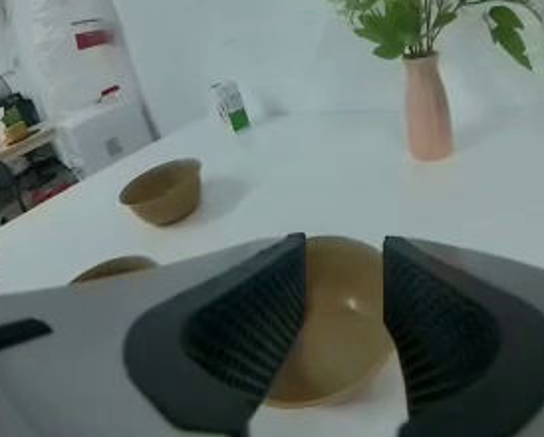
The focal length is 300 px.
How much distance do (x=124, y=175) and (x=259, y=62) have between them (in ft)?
1.23

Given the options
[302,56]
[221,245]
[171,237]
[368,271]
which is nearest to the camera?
[368,271]

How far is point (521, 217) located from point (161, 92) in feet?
3.46

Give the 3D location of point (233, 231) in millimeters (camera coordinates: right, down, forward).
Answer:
(-43, 15, 360)

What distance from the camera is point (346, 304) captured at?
0.747 feet

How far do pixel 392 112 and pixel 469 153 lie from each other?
0.665ft

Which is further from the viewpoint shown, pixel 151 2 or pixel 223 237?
pixel 151 2

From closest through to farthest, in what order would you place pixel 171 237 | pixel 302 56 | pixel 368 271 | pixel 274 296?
pixel 274 296
pixel 368 271
pixel 171 237
pixel 302 56

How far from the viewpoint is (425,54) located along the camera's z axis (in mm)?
259

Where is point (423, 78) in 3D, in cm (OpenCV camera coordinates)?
(16.6, -14.6, 27.6)

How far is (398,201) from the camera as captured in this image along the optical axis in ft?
0.99

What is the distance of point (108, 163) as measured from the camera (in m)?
1.08

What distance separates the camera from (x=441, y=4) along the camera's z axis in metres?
0.18

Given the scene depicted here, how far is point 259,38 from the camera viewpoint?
563 millimetres

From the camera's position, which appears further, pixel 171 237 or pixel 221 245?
pixel 171 237

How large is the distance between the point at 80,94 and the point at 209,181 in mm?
889

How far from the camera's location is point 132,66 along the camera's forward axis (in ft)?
3.37

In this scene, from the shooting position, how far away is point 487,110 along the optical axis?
14.40 inches

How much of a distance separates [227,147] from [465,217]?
445 mm

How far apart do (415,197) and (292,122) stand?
14.18 inches

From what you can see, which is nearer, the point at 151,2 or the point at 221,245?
the point at 221,245

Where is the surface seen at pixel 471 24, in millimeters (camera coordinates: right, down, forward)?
(279, -255, 297)

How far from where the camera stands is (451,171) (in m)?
0.30
